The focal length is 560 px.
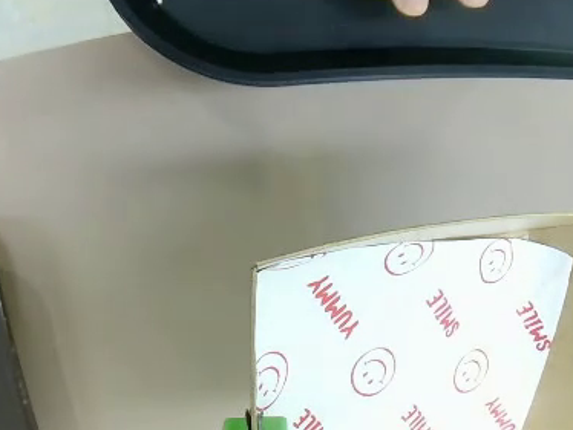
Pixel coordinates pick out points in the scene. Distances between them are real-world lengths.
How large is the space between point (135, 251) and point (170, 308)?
0.137 feet

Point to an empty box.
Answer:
[428, 363]

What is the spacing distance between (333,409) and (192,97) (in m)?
0.224

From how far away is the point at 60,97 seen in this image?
317 millimetres

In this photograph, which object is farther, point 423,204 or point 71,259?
point 423,204

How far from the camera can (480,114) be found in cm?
35.8

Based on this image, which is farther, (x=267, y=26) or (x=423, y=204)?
(x=423, y=204)

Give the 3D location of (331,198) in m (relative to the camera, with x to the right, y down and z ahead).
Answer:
(0.028, -0.011, 0.346)

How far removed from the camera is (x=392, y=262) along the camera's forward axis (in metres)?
0.159

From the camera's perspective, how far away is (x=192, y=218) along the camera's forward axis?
0.334m

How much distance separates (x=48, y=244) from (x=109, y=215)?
43mm

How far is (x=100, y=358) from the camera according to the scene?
1.088 ft

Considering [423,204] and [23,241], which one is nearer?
[23,241]

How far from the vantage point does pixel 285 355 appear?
154mm

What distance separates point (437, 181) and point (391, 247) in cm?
21.2

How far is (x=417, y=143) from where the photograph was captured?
0.352 m

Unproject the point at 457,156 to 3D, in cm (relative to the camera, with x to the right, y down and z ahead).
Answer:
(11.3, -4.0, 35.7)

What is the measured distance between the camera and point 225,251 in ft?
1.111
